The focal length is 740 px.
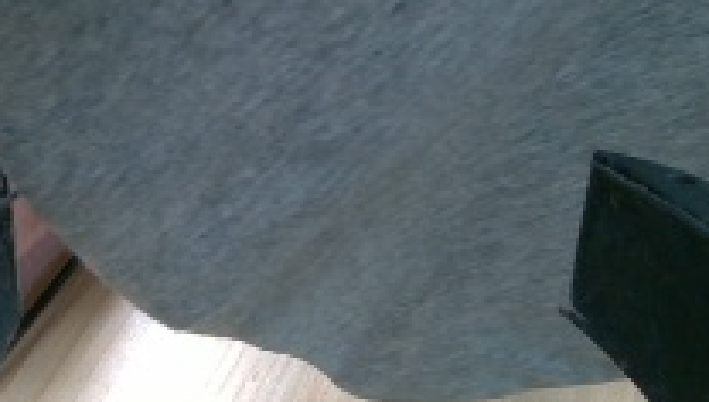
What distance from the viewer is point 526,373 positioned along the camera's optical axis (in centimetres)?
18.2

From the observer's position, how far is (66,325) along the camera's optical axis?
245mm

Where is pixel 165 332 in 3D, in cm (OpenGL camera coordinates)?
(-6.6, -4.6, -25.4)

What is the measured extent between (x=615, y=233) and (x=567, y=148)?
44 millimetres

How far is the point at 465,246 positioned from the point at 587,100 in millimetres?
37

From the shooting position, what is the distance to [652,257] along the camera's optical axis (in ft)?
0.30

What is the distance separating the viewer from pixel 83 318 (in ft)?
0.81

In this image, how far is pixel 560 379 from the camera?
0.610ft

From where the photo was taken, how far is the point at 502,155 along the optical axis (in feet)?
0.46

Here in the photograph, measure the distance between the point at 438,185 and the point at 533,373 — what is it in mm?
67

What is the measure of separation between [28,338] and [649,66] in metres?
0.20

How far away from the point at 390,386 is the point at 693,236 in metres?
0.10

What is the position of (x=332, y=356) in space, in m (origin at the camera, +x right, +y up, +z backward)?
(-0.006, -0.034, -0.165)

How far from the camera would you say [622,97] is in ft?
0.45

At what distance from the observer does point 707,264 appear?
84 millimetres

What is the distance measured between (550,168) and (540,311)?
38mm

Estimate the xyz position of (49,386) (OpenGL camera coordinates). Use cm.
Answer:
(-10.0, -6.2, -23.3)

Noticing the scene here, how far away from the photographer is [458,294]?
16.1 cm
